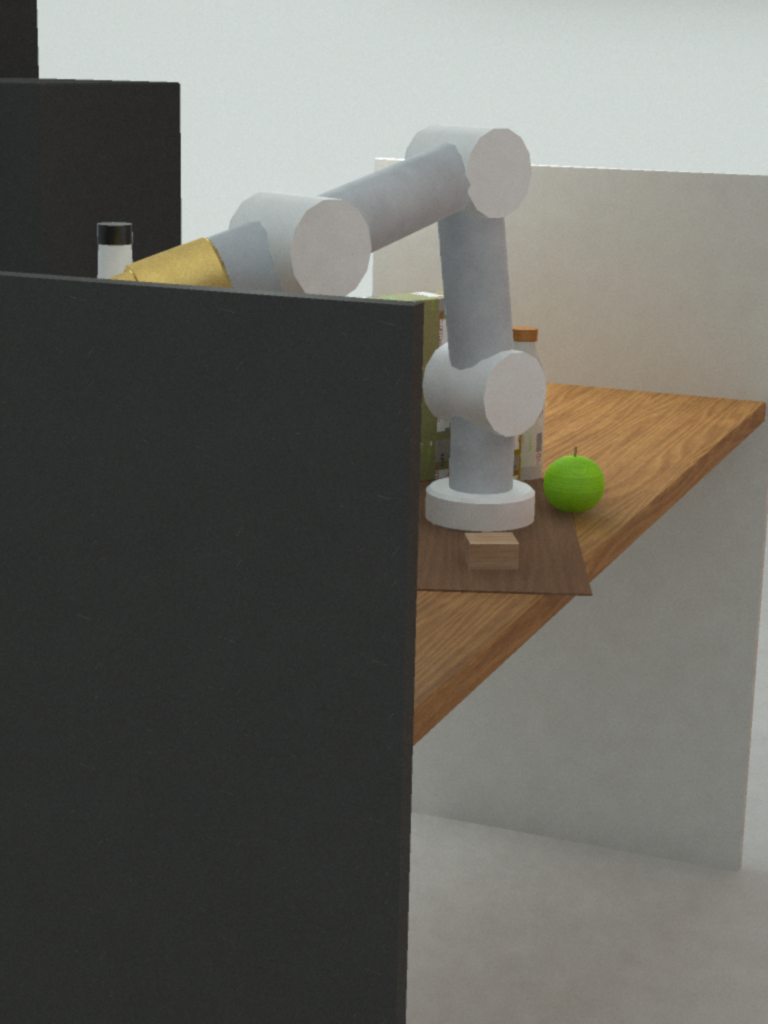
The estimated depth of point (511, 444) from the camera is 1.75m.
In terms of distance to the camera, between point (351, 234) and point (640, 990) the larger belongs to point (640, 990).
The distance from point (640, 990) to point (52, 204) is 1.96m.
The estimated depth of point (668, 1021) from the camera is 2.21m.
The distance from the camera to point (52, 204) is 3.49m.
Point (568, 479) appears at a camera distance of 1.79m.
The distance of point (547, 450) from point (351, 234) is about 0.73m.
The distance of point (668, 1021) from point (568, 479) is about 0.80m.
